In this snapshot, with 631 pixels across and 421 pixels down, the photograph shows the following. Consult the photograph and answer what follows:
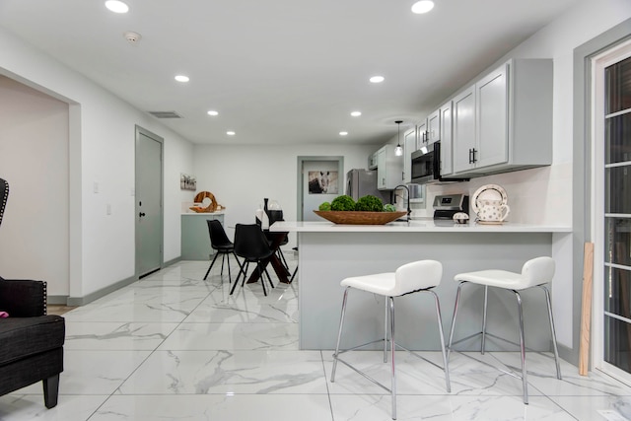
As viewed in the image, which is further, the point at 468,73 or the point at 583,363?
the point at 468,73

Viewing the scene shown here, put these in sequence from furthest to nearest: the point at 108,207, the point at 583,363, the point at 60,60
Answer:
the point at 108,207, the point at 60,60, the point at 583,363

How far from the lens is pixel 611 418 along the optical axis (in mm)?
1624

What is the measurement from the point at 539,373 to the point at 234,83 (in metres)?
3.58

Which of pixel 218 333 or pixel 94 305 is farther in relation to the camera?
pixel 94 305

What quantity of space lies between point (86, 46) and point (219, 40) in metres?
1.14

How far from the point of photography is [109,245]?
13.1ft

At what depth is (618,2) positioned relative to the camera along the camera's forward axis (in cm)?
188

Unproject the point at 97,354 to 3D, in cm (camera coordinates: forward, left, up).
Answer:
(233, 148, -97)

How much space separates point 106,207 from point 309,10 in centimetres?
315

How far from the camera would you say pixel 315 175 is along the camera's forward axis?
752cm

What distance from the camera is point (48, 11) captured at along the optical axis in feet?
7.57

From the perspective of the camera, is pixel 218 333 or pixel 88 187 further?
pixel 88 187

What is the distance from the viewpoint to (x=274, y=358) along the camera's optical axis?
229cm

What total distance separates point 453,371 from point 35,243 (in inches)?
160

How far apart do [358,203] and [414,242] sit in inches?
18.6

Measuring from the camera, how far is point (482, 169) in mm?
2764

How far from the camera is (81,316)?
123 inches

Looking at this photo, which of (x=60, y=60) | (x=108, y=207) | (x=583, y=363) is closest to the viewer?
(x=583, y=363)

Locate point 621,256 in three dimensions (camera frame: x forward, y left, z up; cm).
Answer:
(200, -177, -27)

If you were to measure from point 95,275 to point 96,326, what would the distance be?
104cm

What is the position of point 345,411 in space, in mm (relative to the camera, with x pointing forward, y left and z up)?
(1694, -148, -988)

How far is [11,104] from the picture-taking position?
3488 millimetres
